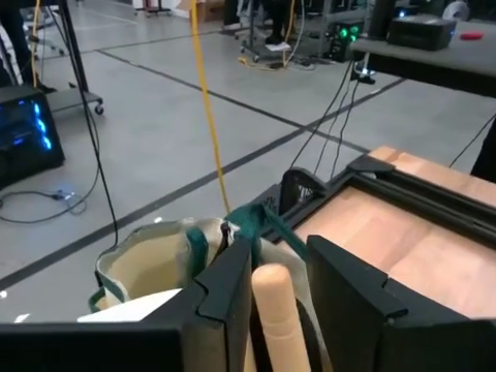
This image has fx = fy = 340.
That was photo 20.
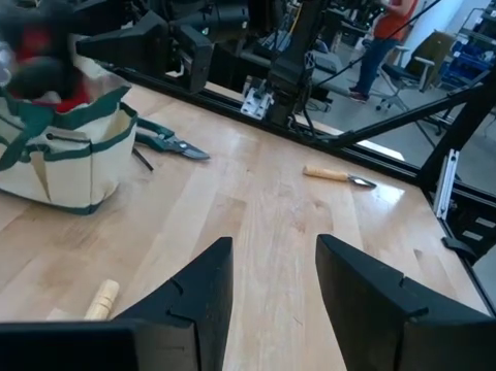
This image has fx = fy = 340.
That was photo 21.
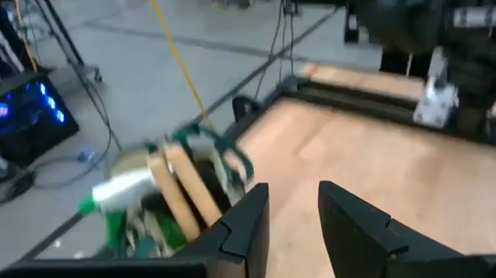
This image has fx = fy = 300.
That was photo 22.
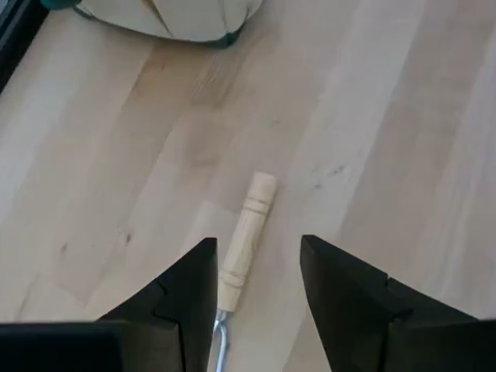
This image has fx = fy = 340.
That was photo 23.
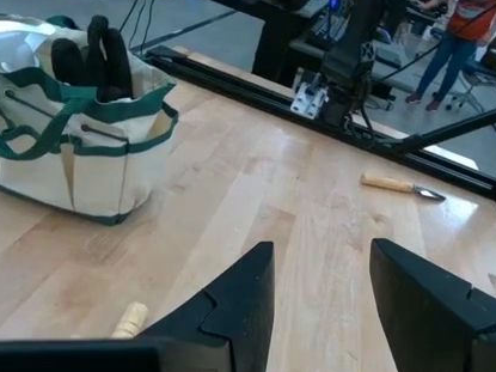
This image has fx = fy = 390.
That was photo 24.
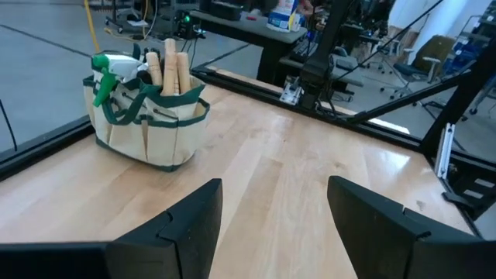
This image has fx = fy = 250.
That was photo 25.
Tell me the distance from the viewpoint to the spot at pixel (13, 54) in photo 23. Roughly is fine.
Around 1 foot
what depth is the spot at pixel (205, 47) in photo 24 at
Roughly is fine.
Around 12 feet
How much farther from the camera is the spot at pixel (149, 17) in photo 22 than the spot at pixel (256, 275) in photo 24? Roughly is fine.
14 feet
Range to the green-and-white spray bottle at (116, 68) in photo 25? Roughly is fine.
Around 1 foot
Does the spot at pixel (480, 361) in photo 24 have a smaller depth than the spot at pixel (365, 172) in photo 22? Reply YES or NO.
YES
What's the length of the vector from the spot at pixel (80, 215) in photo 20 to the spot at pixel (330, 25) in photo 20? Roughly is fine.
Around 13 feet
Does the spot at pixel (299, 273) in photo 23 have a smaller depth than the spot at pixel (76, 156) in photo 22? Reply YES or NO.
YES
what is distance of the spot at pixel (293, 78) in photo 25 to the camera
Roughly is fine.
Around 3 feet
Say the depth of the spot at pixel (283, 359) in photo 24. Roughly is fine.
Around 1 foot
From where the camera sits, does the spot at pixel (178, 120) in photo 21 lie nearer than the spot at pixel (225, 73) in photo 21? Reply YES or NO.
YES
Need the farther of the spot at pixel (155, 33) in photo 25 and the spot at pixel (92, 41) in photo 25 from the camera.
The spot at pixel (155, 33) in photo 25
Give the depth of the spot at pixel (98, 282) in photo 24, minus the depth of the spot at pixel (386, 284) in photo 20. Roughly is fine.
1 foot
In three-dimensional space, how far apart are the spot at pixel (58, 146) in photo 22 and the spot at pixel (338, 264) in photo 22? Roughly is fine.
Around 8 feet
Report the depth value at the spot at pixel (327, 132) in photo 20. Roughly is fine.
Around 9 feet
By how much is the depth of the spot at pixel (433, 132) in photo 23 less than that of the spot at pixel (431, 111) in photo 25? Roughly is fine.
11 feet
